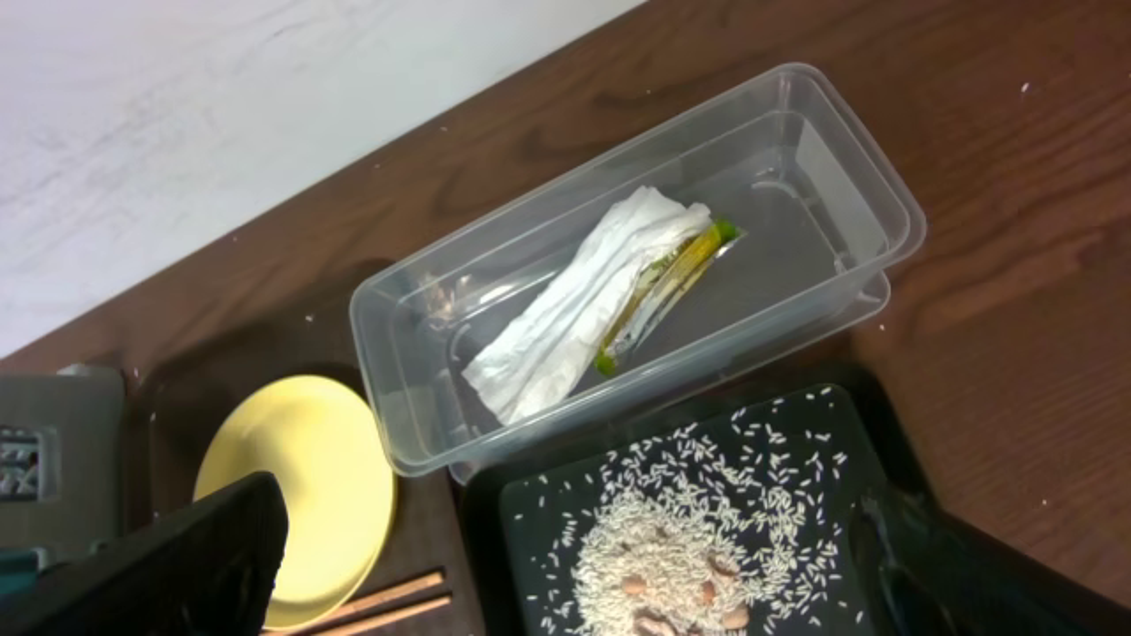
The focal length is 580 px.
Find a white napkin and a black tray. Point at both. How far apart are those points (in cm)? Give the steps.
White napkin: pixel (523, 371), depth ≈ 41.0 cm
Black tray: pixel (508, 541), depth ≈ 40.0 cm
Offset across the image ≈ 11.8 cm
Depth offset = 41.0 - 40.0 = 1.0 cm
Straight-line distance = sqrt(offset across the image^2 + depth offset^2) = sqrt(11.8^2 + 1.0^2) = 11.8 cm
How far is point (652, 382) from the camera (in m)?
0.361
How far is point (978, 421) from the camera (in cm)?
33.9
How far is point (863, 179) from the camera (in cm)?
30.9
